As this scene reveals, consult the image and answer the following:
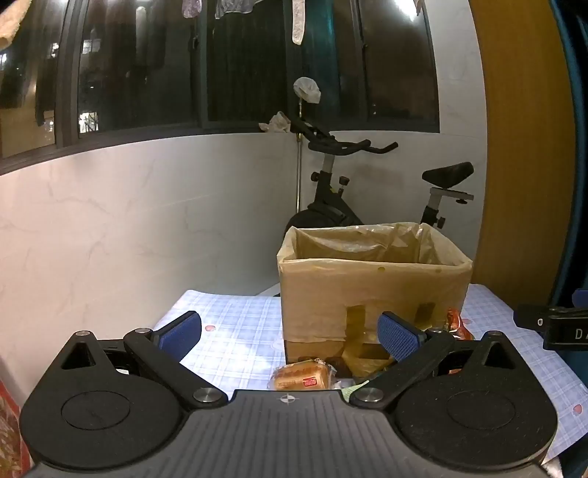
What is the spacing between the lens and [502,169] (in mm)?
553

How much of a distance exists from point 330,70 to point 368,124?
1.454ft

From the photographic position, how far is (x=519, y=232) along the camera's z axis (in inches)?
21.71

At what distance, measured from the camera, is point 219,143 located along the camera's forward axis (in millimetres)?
1180

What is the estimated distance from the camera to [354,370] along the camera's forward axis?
0.37 meters

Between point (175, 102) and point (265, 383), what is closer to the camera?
point (265, 383)

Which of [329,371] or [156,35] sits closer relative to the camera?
[329,371]

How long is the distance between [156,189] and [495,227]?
122.8 centimetres

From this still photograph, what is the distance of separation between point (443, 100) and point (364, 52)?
539 millimetres

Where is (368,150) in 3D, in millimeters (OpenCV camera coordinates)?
(361, -462, 1250)

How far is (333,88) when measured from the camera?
1408mm

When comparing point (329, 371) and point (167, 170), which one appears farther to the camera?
point (167, 170)

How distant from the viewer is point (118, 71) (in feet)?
2.62

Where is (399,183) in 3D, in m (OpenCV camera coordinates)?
(0.526, -0.307, 1.267)

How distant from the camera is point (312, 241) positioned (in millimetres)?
516

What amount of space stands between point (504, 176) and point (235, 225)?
1158 mm

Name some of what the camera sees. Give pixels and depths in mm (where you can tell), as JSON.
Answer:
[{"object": "wrapped orange bread roll", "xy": [301, 377], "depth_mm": 353}, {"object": "red packet", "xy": [457, 324]}, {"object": "thin plastic bag", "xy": [368, 238], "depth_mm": 504}, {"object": "checked worktop", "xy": [235, 331], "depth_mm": 568}, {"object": "cardboard box", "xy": [371, 291], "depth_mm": 338}]

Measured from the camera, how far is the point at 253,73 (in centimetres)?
129.7
